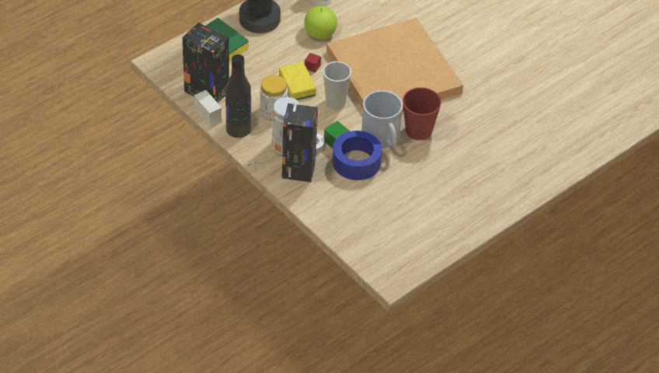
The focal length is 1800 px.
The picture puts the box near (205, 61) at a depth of 13.8 ft.
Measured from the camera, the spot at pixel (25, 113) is 17.5 ft away.
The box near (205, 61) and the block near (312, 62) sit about 1.0 ft from each other.
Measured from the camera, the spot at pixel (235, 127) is 13.8 ft away.
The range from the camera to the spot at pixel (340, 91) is 14.0 ft.
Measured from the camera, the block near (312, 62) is 14.4 ft away.
